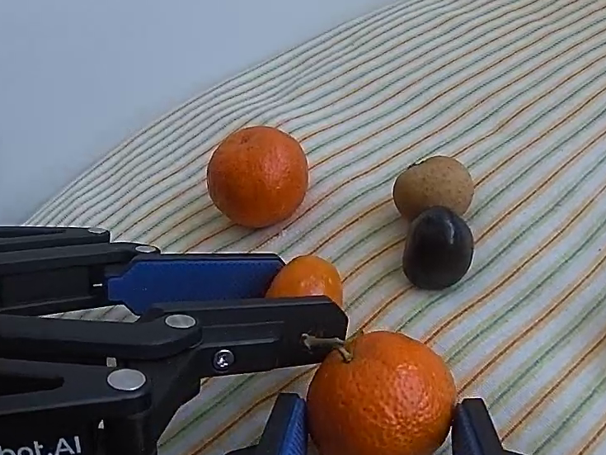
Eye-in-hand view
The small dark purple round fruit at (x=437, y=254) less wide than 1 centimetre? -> No.
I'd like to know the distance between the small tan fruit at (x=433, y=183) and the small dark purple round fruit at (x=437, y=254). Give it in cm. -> 2.8 centimetres.
